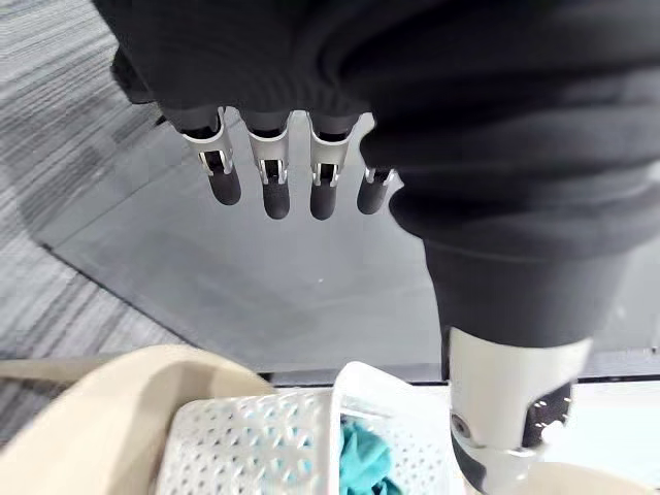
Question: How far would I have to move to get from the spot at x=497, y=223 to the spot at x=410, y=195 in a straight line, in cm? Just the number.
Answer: 2.0

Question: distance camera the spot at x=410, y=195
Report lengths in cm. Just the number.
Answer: 7.3

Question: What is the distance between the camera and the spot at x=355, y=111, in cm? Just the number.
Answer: 7.9

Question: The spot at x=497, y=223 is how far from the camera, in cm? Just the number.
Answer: 6.0

